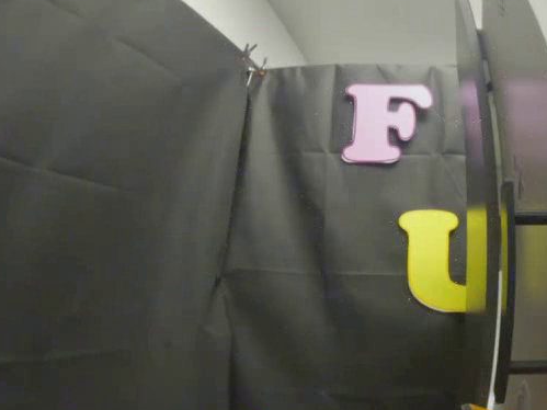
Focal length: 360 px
In three-dimensional space, how far apart are the surface at 326,139 and the surface at 375,72 in cm? Roughly is fine. Just the number.
35
How far away from the viewer does the surface at 326,139 sit in cm? Roughly is fine. Just the number.
111
Find the distance between the surface at 87,362 and the camera. Answer in cm. Roughly is fine. Just the number.
61
Depth comparison between the surface at 148,160 and the surface at 368,83: which is farther?
surface at 368,83
